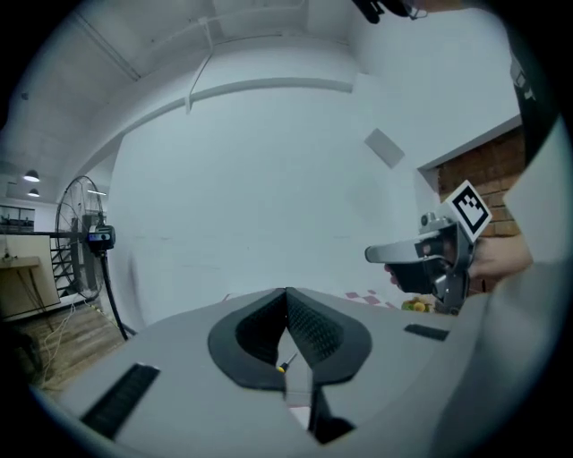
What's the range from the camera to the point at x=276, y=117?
0.707 m.
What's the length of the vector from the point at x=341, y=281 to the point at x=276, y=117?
1.035 m.
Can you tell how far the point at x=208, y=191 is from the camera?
0.680 m.
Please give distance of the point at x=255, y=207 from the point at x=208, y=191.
0.295 m.
